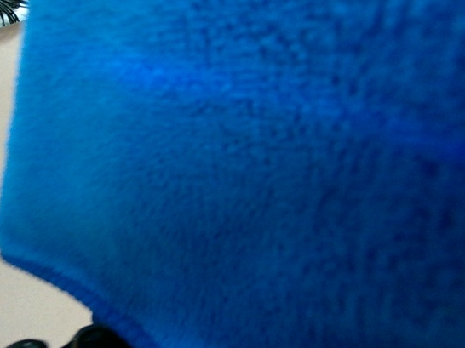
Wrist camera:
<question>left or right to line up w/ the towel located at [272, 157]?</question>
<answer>Right.</answer>
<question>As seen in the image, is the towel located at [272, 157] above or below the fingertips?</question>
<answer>Above.</answer>
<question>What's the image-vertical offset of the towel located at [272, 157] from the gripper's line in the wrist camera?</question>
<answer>Up: 7 centimetres.</answer>
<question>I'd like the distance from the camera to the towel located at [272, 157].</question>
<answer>9 centimetres.</answer>
